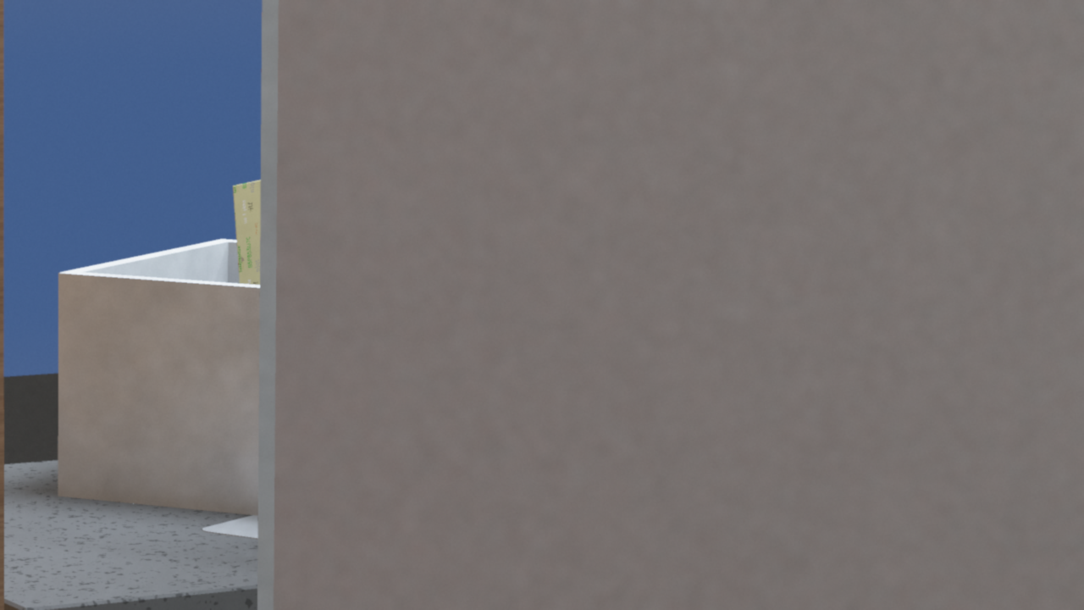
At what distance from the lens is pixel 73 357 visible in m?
3.071

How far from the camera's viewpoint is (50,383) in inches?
303.10

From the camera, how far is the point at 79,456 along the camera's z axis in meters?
3.079

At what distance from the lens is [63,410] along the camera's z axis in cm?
307.9

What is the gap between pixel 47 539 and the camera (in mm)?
2921

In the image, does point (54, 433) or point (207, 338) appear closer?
point (207, 338)

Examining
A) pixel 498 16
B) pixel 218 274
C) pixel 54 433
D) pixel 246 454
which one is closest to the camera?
pixel 498 16

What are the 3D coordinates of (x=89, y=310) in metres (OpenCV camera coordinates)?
(-0.339, 0.004, 3.061)

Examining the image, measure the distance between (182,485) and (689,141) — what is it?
2.355 ft

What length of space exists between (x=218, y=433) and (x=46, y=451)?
3.959 m

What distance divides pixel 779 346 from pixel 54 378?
17.559ft

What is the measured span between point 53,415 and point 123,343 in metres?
4.307

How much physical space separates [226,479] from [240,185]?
0.230 meters

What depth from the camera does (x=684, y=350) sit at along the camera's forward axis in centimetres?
248.5

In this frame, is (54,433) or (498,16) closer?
(498,16)

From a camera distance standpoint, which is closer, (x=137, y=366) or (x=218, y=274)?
(x=137, y=366)

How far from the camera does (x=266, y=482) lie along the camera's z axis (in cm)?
235.5

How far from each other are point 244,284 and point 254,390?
0.260 feet

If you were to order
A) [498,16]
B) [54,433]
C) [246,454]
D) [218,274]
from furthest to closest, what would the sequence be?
[54,433]
[218,274]
[246,454]
[498,16]

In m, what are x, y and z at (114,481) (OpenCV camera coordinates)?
(-0.321, 0.133, 3.069)

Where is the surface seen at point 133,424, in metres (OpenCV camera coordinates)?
(-0.306, 0.090, 3.057)

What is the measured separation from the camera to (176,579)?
2786mm

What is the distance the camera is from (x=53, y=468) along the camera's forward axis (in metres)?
3.213
